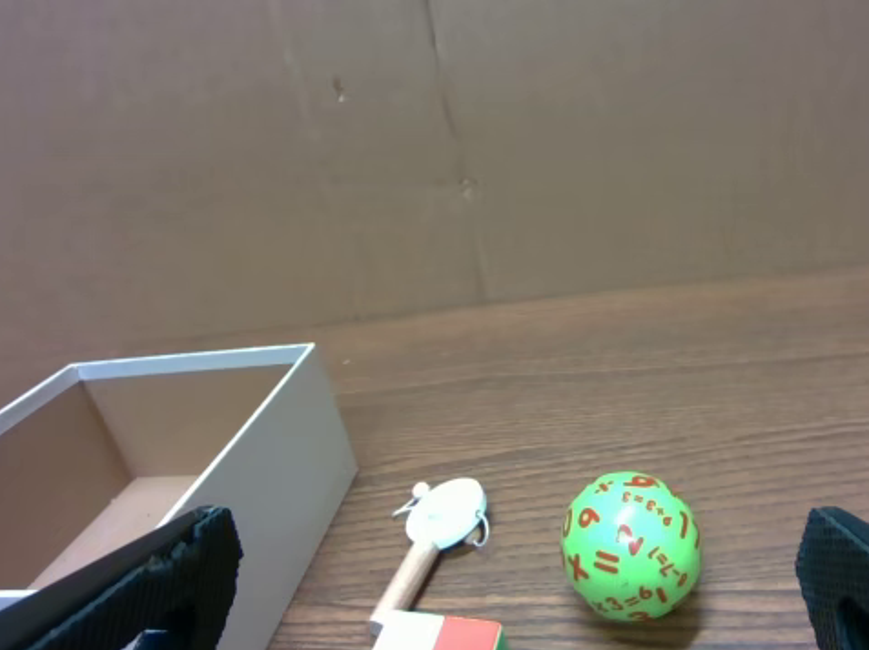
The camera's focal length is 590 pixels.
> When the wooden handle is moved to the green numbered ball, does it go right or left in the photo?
right
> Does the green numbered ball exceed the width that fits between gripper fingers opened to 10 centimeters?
No.
